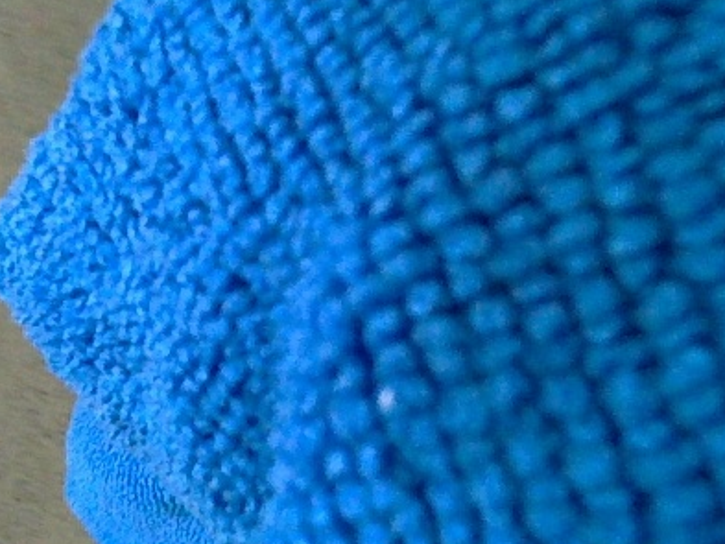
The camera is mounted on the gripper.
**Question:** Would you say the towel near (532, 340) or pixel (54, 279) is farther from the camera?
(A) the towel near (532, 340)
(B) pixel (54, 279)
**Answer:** B

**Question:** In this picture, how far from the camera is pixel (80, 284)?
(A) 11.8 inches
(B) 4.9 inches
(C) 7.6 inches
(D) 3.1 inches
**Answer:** D

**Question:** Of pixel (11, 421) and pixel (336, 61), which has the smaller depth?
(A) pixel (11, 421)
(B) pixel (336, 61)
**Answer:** B

